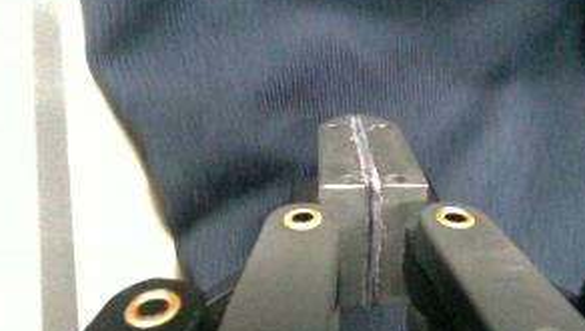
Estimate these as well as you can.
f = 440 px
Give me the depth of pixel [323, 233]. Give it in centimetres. ~7.6 cm.
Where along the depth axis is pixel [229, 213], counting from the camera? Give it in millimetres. ~144 mm.
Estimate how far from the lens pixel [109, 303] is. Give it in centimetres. ~6.5 cm.
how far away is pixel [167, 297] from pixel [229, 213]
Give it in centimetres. ~7.9 cm.
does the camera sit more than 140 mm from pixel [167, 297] No.
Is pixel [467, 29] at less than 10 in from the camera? Yes.
